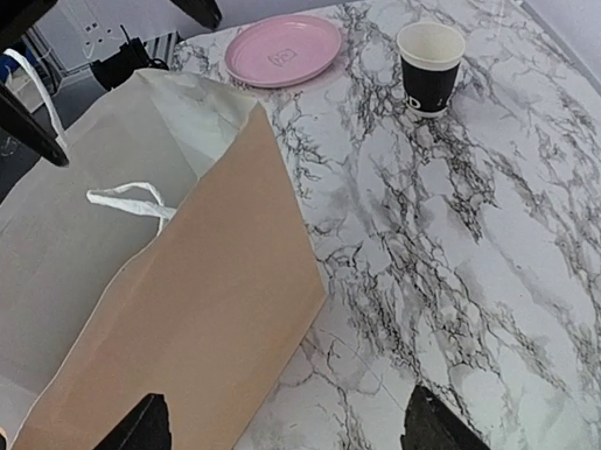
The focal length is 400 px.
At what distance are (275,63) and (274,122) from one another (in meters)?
0.137

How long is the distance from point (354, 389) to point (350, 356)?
1.38 inches

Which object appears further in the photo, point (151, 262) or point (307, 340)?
point (307, 340)

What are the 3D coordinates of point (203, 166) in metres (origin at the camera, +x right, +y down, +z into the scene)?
(-0.077, -0.046, 0.310)

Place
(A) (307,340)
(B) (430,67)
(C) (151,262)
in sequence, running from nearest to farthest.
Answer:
(C) (151,262)
(A) (307,340)
(B) (430,67)

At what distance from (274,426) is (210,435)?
88 mm

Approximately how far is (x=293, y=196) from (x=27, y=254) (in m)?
0.180

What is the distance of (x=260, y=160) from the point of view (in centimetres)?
21.3

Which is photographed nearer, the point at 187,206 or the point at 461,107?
the point at 187,206

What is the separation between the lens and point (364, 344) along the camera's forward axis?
0.392 meters

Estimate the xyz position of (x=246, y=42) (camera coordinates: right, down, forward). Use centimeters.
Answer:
(-9.5, -32.8, 66.9)

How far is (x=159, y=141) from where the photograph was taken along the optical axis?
0.921ft

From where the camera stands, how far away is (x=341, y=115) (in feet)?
1.809

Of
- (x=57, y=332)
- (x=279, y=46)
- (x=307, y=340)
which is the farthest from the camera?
(x=279, y=46)

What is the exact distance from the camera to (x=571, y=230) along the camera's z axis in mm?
410

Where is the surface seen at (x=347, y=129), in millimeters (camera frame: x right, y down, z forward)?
(64, -129, 536)

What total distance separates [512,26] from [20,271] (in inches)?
31.52

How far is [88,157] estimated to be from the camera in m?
0.237

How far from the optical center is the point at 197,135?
0.914ft

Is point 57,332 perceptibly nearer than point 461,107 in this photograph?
Yes

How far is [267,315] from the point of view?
0.978 ft

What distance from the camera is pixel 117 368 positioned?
6.55 inches

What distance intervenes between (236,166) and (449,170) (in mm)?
360
